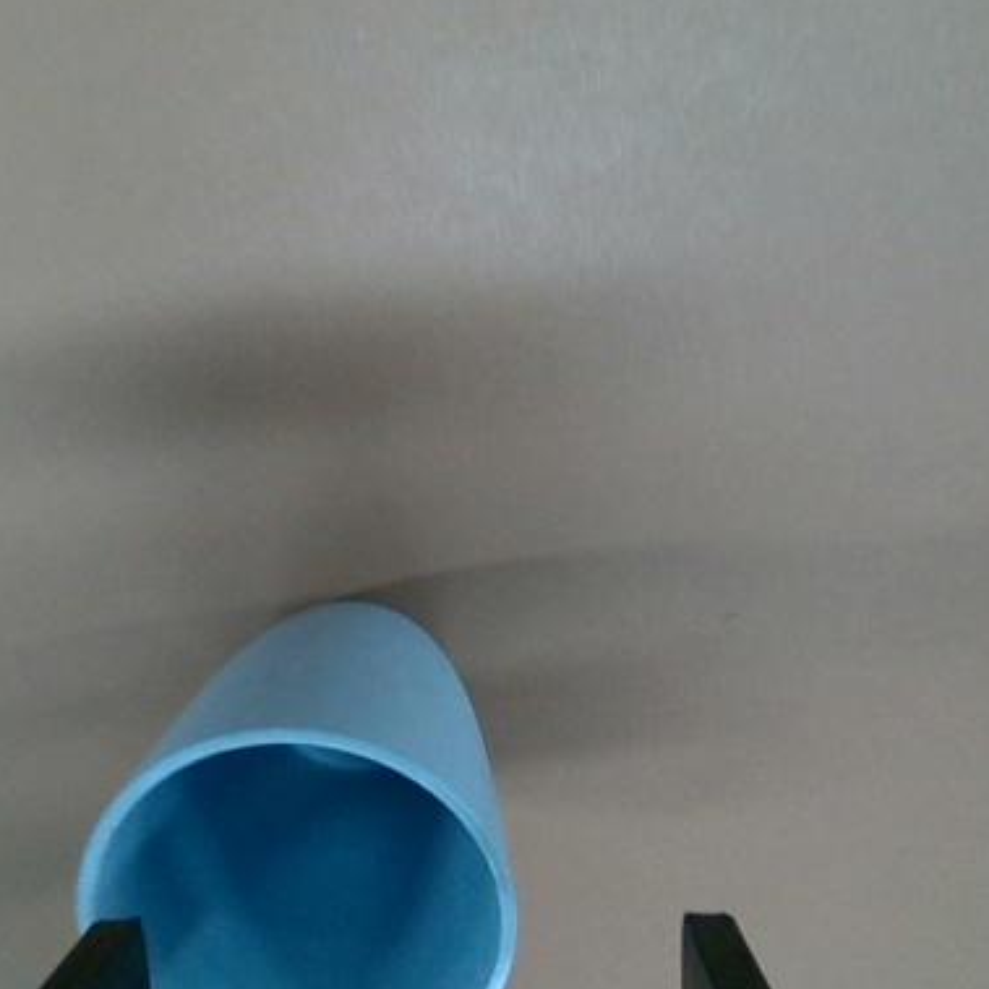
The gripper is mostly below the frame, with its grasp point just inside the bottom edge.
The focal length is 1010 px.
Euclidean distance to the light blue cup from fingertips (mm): 98
